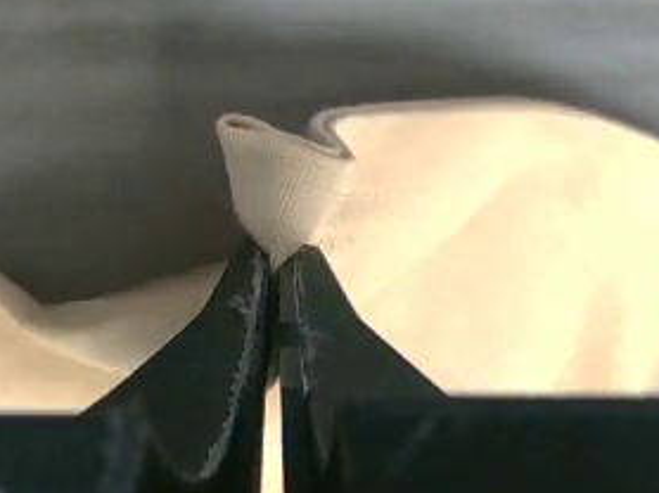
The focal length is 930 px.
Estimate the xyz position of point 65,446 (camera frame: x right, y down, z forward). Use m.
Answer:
(-0.010, 0.007, 0.034)

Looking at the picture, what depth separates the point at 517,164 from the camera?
7.93 inches

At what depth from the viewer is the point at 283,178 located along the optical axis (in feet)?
0.501

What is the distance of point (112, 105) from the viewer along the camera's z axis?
0.568 feet

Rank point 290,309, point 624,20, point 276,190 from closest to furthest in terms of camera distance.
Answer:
point 290,309, point 276,190, point 624,20

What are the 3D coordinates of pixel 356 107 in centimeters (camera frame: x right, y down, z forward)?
(0.5, -2.8, 18.8)

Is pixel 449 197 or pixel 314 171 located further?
pixel 449 197

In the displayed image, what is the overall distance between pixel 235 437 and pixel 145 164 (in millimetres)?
112

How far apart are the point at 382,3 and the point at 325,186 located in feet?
0.152

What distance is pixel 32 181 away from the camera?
175 mm

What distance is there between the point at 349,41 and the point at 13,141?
0.068 meters

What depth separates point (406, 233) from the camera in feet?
0.654

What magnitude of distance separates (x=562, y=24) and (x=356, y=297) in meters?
0.073

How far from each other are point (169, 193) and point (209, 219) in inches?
0.41

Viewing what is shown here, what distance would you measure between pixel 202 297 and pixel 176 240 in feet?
0.042

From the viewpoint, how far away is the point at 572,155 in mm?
205

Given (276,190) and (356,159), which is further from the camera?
(356,159)

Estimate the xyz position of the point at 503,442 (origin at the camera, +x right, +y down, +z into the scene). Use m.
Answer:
(0.006, 0.007, 0.035)

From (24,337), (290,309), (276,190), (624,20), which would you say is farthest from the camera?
(624,20)

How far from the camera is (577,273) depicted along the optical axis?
21.9cm

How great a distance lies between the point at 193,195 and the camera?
0.187 metres

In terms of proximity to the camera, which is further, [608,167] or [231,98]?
[608,167]

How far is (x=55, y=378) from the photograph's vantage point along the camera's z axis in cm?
18.2
